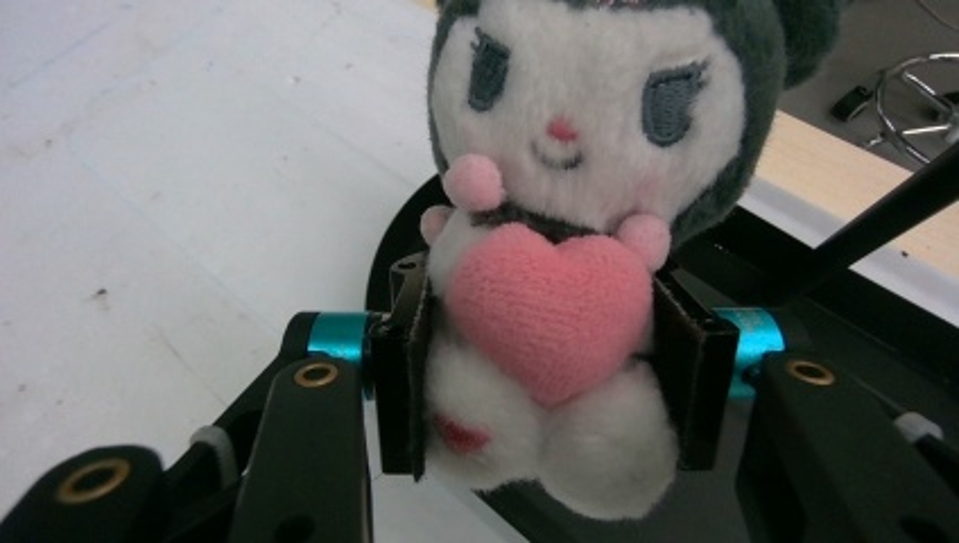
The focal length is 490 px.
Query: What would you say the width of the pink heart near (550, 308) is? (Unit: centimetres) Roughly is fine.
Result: 3 centimetres
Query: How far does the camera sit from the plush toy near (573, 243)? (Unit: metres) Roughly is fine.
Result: 0.08 metres
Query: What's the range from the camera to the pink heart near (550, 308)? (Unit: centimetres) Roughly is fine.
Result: 7 centimetres
